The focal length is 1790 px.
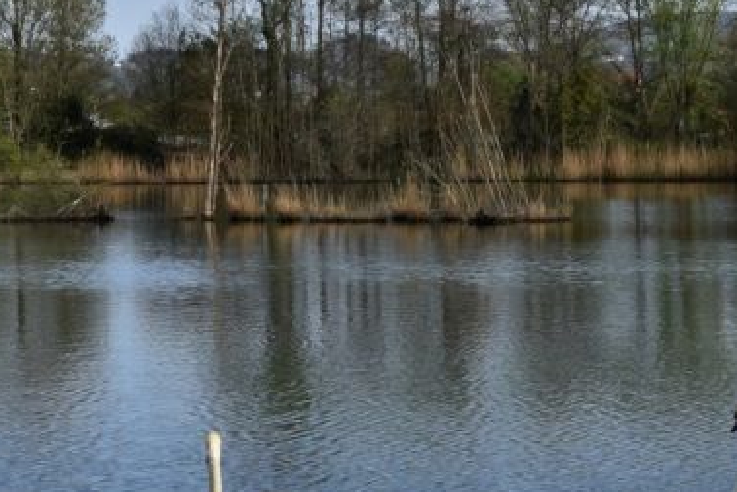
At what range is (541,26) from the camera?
211 ft

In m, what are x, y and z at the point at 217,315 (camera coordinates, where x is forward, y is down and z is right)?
(21.48, 0.82, -1.79)

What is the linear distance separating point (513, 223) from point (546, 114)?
25479mm

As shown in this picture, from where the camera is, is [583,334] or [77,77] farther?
[77,77]

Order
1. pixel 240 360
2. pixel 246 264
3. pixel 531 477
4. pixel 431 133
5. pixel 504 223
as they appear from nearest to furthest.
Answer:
pixel 531 477
pixel 240 360
pixel 246 264
pixel 504 223
pixel 431 133

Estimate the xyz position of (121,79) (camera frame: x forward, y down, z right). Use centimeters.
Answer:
(7930, -730, -1078)

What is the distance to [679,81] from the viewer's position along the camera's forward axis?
6448cm

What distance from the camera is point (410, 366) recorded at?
1709 cm

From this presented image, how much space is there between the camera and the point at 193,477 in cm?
1235

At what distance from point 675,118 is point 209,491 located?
54.1 meters

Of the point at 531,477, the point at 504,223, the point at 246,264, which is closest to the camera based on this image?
the point at 531,477

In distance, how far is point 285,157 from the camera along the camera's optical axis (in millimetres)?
53632

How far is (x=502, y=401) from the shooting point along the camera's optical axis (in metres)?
15.0

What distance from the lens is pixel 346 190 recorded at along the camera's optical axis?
48144 millimetres

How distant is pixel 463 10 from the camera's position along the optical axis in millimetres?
64866

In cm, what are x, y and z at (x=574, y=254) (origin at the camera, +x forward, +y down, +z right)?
(2845, 14, 327)

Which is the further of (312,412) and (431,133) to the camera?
(431,133)

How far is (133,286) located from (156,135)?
41.0 m

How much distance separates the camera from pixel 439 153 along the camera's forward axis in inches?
2156

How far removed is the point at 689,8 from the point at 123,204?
24.9 meters

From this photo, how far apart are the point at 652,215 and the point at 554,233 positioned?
5489 millimetres

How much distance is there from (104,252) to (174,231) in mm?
5212

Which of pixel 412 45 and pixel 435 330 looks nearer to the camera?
pixel 435 330
